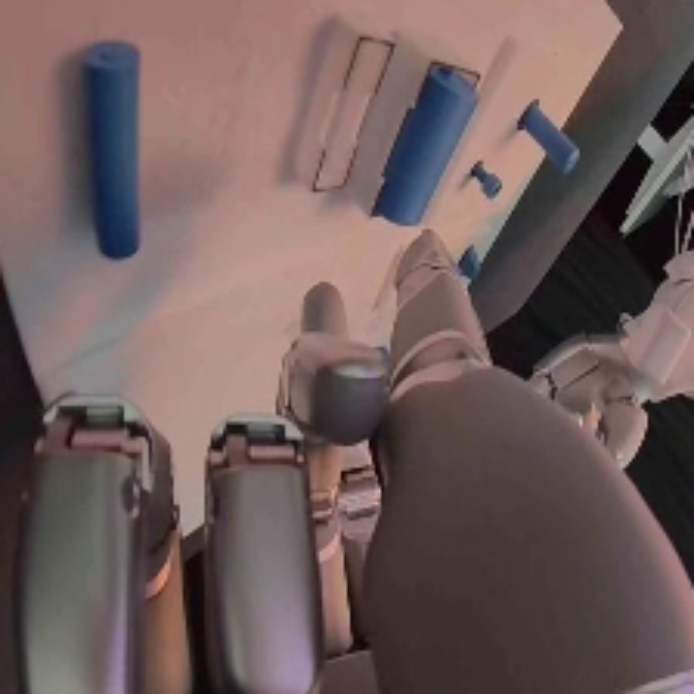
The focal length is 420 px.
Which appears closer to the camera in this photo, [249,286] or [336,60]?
[336,60]

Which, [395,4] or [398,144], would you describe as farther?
[398,144]

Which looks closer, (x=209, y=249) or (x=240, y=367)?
(x=209, y=249)

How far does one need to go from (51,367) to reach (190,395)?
0.086m

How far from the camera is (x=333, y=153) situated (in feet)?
0.531

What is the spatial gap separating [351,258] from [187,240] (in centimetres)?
11.1

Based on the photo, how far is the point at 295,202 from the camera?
183mm

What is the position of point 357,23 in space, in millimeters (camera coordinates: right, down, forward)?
(1, -94, 136)

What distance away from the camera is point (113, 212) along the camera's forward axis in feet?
0.356

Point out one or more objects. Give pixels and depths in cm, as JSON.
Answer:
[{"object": "peg", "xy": [113, 144], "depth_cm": 9.6}, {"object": "cylinder", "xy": [426, 137], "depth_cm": 16.5}]

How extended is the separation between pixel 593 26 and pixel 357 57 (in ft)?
0.708

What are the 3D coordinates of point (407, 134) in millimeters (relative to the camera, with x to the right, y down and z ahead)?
(24, -72, 167)

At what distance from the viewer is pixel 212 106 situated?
0.409 feet

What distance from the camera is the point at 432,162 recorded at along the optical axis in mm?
174

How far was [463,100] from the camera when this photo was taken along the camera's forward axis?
0.155m

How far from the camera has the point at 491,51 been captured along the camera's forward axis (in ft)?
0.621

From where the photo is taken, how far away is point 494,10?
16.9 centimetres

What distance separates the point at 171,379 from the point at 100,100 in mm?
130
